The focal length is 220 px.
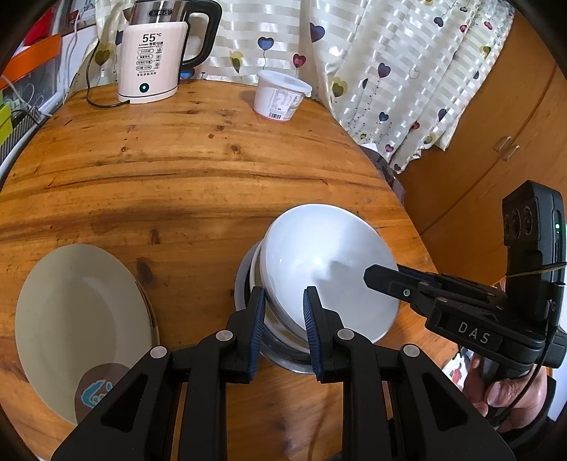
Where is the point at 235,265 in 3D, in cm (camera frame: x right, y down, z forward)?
(-4.6, 2.7, 21.1)

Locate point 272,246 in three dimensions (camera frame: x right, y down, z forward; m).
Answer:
(-0.006, 0.006, 0.142)

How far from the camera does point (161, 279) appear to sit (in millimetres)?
176

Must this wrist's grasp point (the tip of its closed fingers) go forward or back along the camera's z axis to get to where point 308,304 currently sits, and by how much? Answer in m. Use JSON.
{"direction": "back", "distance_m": 0.027}

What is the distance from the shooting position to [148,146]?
10.09 inches

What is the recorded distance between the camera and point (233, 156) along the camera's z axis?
0.984 ft

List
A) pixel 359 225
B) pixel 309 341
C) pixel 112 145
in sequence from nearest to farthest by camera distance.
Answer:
1. pixel 309 341
2. pixel 359 225
3. pixel 112 145

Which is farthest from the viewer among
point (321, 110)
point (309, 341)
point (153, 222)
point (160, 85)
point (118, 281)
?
point (321, 110)

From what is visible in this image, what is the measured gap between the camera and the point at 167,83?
320 millimetres

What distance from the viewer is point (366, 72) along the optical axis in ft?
1.676

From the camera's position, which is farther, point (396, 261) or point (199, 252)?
point (396, 261)

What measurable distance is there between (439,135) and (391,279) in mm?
989

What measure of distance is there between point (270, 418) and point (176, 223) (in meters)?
0.211

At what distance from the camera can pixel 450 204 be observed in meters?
0.764

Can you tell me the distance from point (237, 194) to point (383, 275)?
0.631 ft

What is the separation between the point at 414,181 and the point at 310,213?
1.021 meters

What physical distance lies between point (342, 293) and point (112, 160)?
0.329 m

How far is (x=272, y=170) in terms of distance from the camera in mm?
311

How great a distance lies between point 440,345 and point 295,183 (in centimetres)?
34.4

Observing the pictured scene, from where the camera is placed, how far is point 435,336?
248 mm

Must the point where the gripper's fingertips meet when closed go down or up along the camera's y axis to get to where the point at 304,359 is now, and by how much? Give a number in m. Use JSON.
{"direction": "down", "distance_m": 0.050}

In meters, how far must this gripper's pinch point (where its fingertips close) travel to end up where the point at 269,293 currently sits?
0.011

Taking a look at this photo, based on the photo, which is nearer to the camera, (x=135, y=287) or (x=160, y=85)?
(x=135, y=287)

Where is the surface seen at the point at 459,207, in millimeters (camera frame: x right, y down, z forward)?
(789, -133, 722)

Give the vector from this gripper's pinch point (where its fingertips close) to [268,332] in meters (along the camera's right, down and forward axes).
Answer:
(-0.009, 0.028, 0.003)

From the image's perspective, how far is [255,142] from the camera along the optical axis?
34.1 centimetres

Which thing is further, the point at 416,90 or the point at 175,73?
the point at 416,90
